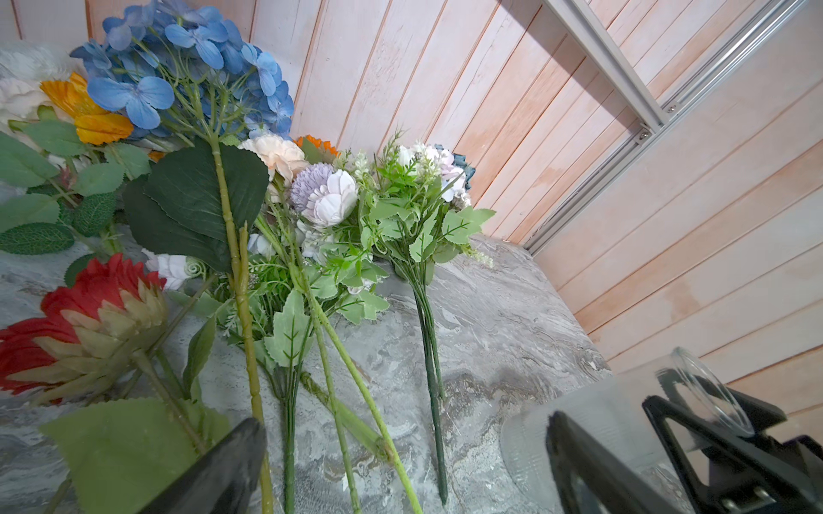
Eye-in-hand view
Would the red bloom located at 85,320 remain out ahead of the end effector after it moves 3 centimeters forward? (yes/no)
yes

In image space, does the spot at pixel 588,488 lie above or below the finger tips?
below

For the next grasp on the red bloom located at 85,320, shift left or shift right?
left

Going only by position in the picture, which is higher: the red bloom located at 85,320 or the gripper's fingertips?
the red bloom located at 85,320

